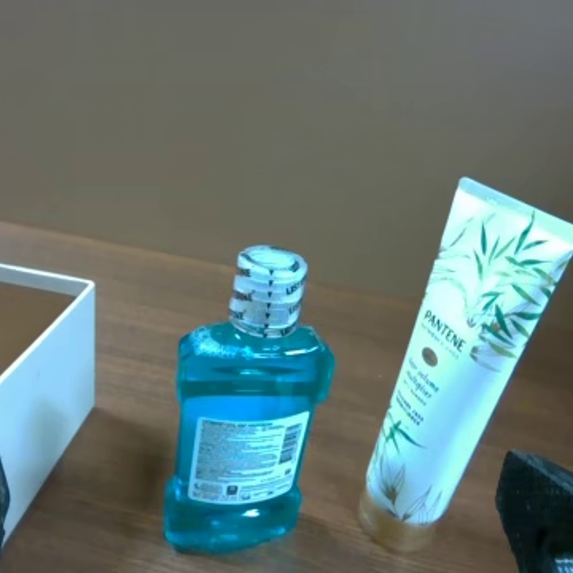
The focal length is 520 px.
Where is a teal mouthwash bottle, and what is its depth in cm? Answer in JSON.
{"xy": [255, 358], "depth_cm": 23.2}
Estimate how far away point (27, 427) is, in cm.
26.8
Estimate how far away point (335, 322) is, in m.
0.548
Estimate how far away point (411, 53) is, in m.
0.511
